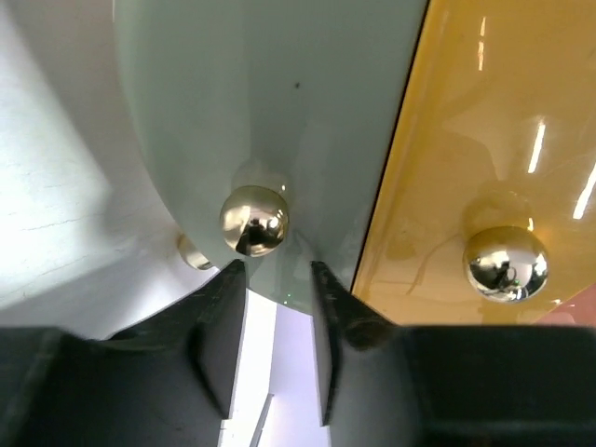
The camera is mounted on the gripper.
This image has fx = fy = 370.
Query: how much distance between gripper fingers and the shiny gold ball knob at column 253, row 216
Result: 40 millimeters
